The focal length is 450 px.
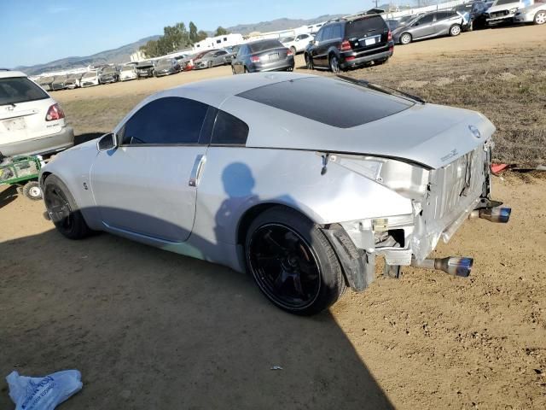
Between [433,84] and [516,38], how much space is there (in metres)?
9.50

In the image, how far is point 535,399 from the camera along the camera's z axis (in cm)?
230

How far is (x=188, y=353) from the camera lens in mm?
2961

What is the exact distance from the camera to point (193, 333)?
3.16 meters

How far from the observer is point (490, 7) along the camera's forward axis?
77.0ft

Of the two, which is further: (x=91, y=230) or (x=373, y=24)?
(x=373, y=24)

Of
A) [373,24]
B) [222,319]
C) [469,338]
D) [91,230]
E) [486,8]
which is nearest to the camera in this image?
[469,338]

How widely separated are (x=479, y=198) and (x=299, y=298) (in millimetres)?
1679

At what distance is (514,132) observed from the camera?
253 inches

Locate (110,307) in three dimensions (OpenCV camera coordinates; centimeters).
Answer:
(-130, 82, 362)

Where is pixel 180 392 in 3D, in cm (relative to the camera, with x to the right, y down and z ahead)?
(-54, 109, 264)

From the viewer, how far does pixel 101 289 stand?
394 cm

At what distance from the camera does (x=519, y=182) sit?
5008mm

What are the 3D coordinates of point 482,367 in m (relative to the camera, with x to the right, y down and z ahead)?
(1.18, 0.92, 2.55)

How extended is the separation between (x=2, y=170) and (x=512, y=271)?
6262mm

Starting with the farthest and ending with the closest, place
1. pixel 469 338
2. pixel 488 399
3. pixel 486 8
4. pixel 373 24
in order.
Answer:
pixel 486 8 > pixel 373 24 > pixel 469 338 > pixel 488 399

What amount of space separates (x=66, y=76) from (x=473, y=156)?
46229 mm

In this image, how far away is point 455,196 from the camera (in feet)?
10.5

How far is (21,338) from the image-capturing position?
334 cm

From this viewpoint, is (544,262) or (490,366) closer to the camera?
(490,366)

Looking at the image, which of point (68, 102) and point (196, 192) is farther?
point (68, 102)

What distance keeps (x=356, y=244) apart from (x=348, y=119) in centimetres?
91

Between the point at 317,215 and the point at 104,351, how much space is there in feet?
5.66
